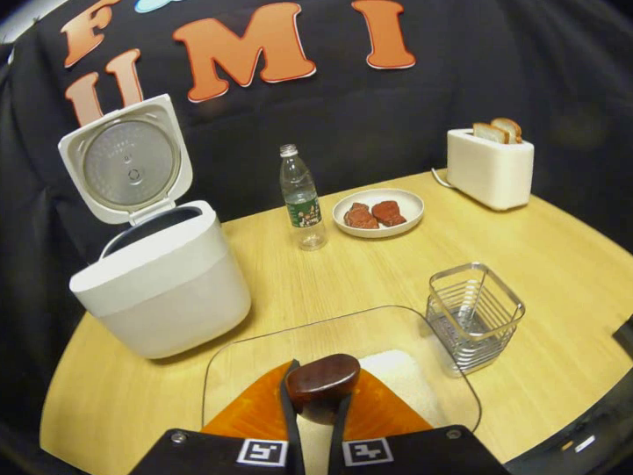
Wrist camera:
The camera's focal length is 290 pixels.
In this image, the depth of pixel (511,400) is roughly 18.5 cm.
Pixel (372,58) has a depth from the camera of 63.4 cm.
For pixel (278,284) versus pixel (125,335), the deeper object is pixel (278,284).
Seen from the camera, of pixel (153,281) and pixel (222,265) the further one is pixel (222,265).
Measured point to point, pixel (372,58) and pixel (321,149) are 35.4 cm apart.
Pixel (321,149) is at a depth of 77.2 cm.
